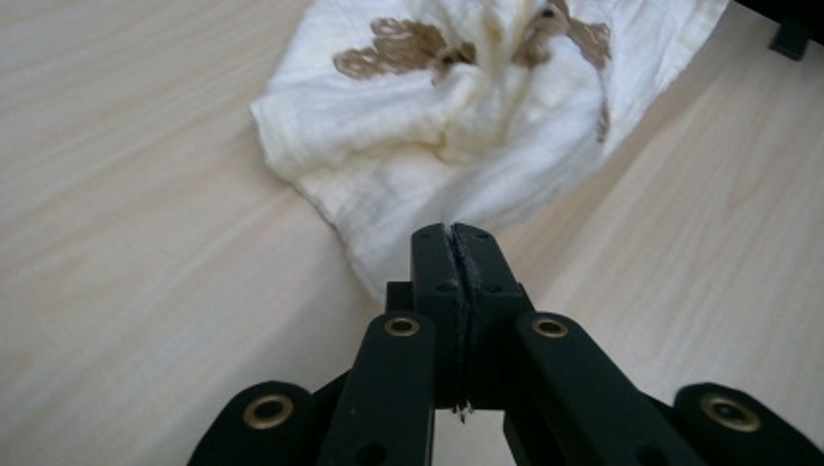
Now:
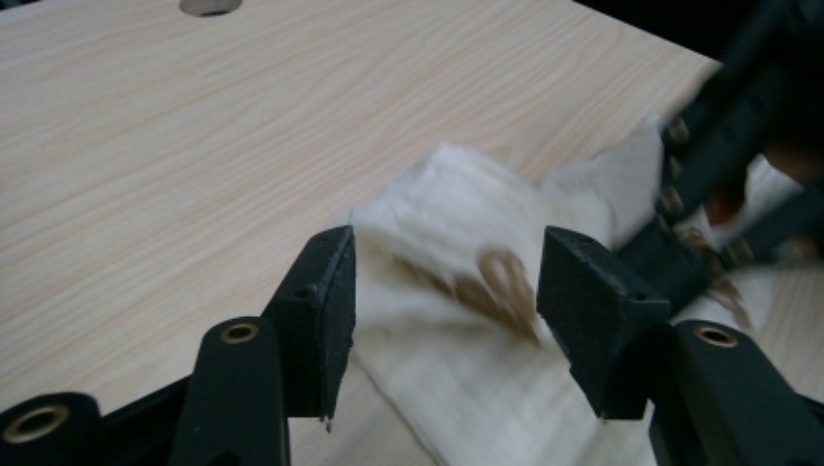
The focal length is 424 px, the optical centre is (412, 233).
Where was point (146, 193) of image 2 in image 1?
[57, 86]
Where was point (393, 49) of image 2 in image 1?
out of view
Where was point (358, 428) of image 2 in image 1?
[296, 314]
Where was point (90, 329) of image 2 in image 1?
[2, 226]
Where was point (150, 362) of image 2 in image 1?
[75, 257]
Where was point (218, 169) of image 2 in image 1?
[141, 64]
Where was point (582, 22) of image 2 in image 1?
out of view
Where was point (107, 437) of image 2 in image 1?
on the gripper
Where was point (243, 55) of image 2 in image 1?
out of view
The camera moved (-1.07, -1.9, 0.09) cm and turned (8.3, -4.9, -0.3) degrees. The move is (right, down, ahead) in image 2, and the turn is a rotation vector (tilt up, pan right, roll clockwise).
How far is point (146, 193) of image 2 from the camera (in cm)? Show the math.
In image 1: (57, 86)
Lens distortion: small
With the camera's turn undone = (57, 86) rotated by (-8.3, 4.9, 0.3) degrees = (127, 157)
Parallax in y = 157 - 193 = -36 px
Pixels from centre = 157 - 233 = -76 px
Depth = (focal length * move down - pixels from centre * move ahead) / parallax = (424 * (-1.9) - (-76) * 0.09) / (-36) = (-805.6 - (-6.84)) / (-36) = -798.76 / (-36) = 22.2 cm
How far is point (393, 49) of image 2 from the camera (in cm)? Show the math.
In image 1: out of view, so can't triangulate
Estimated depth ≈ 31.7 cm
